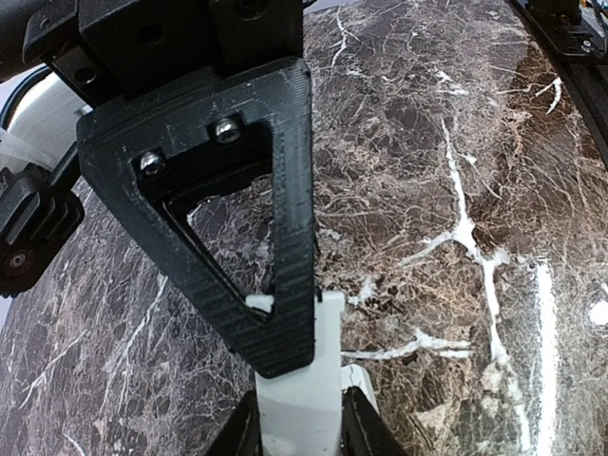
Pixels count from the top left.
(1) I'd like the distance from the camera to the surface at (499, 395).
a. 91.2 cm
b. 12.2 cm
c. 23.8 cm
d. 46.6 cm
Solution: b. 12.2 cm
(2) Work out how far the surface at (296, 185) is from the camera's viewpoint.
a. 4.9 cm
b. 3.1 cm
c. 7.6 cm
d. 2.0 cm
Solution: c. 7.6 cm
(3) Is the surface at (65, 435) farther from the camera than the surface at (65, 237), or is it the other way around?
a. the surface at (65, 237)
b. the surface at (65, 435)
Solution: b. the surface at (65, 435)
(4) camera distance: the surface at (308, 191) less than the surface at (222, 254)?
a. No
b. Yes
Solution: b. Yes
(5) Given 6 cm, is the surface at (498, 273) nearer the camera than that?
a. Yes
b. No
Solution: b. No
